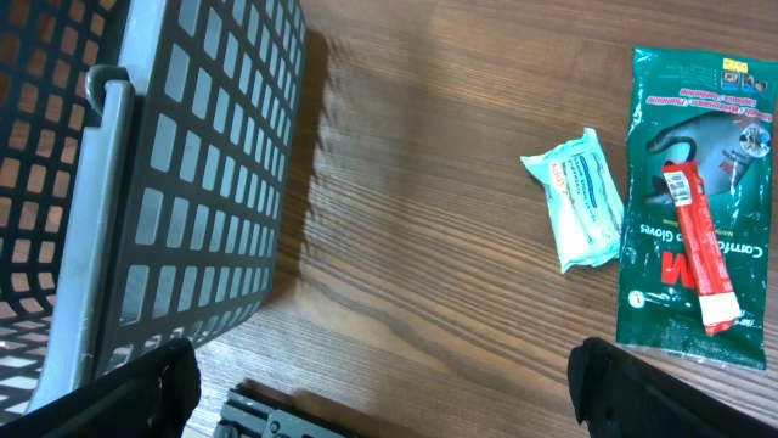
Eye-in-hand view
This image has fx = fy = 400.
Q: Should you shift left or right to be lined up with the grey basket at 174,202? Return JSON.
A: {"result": "left"}
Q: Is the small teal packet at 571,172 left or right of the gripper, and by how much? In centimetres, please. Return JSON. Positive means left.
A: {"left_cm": -16.8}
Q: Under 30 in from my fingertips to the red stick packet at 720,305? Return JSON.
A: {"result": true}
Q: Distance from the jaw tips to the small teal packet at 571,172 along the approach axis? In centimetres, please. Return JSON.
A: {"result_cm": 27.4}
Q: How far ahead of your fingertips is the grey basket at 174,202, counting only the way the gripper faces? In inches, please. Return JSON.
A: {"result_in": 4.5}
